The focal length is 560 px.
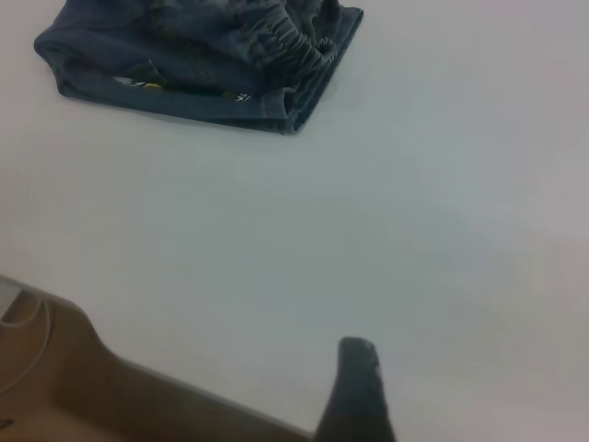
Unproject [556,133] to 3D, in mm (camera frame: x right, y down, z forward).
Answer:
(238, -83, 505)

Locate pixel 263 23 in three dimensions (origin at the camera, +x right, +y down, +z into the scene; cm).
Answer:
(-2.0, -15.4, 42.9)

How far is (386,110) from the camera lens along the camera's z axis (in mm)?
521

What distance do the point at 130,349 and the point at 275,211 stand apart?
0.521ft

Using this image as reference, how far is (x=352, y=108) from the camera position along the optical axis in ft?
1.710

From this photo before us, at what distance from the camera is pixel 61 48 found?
0.510 metres

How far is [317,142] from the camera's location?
1.658 feet

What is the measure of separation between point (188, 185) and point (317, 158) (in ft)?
0.383

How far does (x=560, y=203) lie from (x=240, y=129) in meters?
0.284

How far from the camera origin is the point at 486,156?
19.53 inches

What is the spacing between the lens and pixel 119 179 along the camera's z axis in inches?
19.55

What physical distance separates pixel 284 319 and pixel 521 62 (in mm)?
343

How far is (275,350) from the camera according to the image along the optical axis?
417mm

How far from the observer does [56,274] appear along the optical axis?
1.492ft

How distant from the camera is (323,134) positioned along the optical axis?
20.01 inches

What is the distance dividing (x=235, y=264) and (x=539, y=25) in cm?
39.3

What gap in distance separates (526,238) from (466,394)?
0.466ft

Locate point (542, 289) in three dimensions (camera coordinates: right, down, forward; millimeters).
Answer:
(194, 49, 433)
